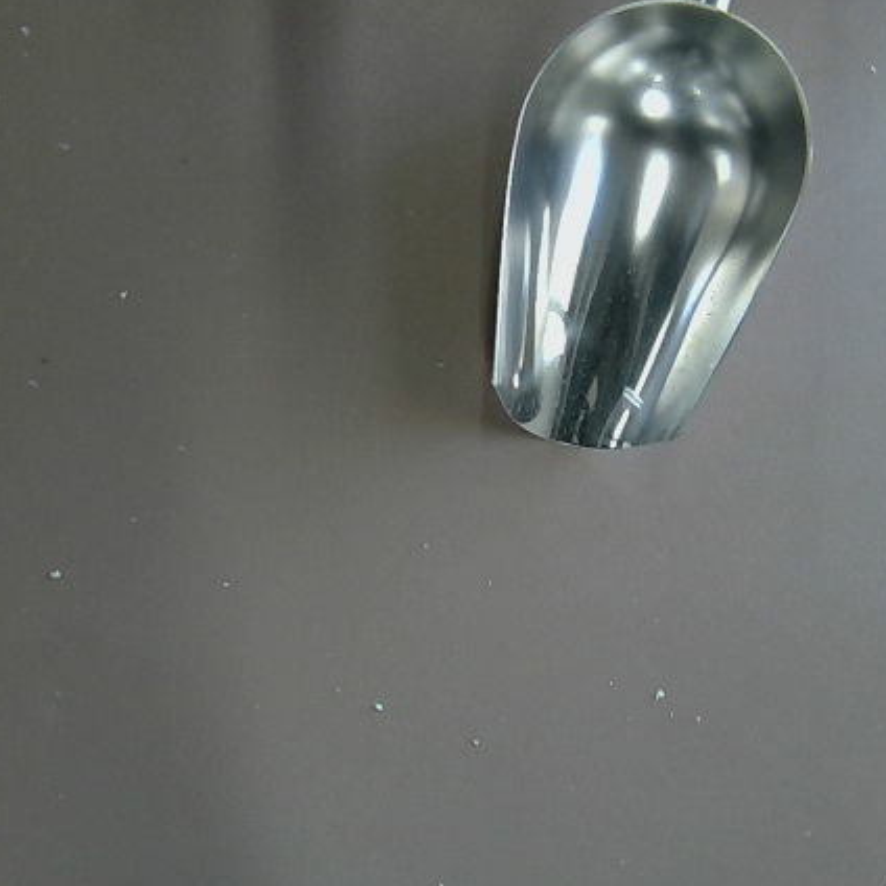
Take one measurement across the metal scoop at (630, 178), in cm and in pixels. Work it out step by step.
Actual size ~ 10.6 cm
Opposite edges: (511, 159), (796, 206)
Size in the image = sqrt((796 - 511)**2 + (206 - 159)**2) = 289 px
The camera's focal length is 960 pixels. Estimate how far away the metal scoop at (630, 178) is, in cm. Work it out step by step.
Distance from the camera = focal length * actual size / size in the image = 960 * 10.6 / 289 = 35.2 cm
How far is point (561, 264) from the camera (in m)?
0.335
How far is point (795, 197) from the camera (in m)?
0.351
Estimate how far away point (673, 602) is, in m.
0.360
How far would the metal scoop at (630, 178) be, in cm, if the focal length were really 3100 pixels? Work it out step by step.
Distance from the camera = focal length * actual size / size in the image = 3100 * 10.6 / 289 = 113.7 cm
